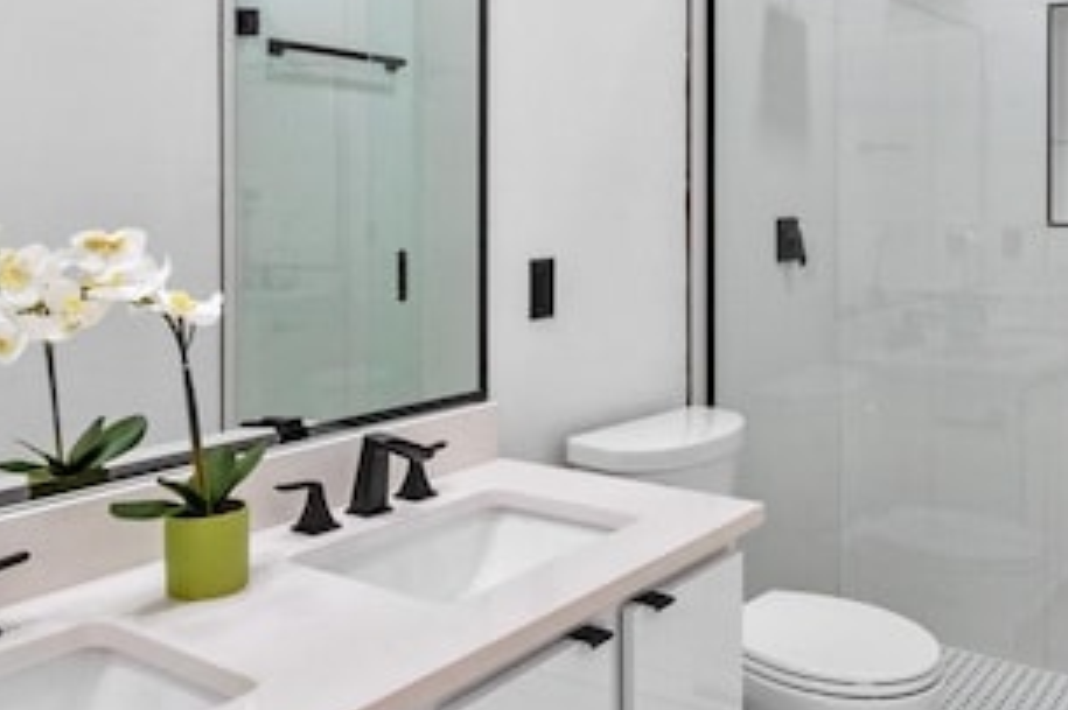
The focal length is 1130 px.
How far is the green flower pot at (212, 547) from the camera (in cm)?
133.7
